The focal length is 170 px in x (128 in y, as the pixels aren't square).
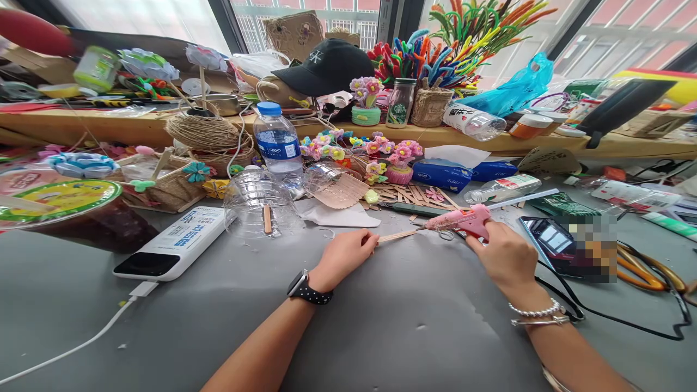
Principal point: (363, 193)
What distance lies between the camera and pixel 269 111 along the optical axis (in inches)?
10.03

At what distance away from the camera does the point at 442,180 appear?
0.435 metres

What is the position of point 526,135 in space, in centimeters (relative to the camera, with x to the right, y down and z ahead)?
(39.5, -18.8, 41.8)

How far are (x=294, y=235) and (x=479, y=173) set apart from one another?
1.673ft

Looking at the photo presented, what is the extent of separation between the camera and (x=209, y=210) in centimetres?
30.7

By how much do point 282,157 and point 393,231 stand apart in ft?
0.926

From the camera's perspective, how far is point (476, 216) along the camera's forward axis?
0.262m

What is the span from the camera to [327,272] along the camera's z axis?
0.211 m

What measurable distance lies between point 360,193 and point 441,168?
214mm

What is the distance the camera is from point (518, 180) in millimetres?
415

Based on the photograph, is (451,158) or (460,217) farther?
(451,158)

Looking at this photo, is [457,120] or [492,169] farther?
[492,169]

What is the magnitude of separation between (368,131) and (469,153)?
0.805 feet

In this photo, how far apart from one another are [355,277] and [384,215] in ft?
0.529

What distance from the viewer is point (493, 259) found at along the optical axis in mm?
224

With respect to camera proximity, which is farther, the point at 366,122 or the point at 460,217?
the point at 366,122

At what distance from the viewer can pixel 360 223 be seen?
337 millimetres

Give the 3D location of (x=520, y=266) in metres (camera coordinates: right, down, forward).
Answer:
(0.194, 0.119, 0.213)

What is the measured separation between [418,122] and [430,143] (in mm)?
79

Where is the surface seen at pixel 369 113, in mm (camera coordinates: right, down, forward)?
(14, -246, 400)

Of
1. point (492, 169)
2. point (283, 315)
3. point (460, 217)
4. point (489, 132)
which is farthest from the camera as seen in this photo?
point (492, 169)

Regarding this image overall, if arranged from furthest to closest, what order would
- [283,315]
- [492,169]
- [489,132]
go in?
[492,169] > [489,132] > [283,315]

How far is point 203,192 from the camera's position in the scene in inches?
14.04
